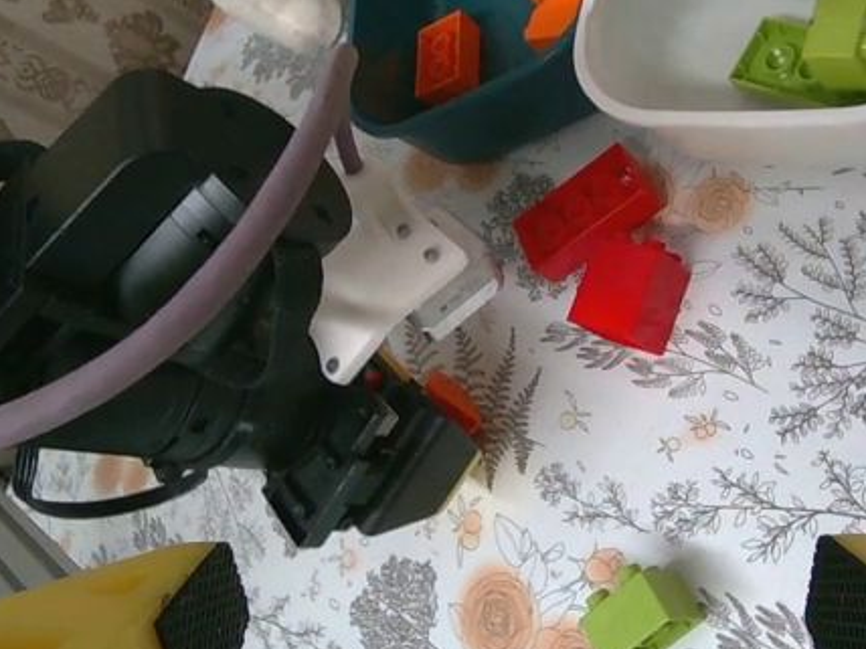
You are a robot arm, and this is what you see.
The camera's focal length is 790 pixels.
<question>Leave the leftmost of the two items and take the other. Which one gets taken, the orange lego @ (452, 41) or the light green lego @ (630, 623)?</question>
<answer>the light green lego</answer>
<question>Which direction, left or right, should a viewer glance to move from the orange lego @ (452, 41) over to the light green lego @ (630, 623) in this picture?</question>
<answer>right</answer>
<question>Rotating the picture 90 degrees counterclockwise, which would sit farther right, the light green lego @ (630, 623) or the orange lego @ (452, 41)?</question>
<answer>the light green lego</answer>
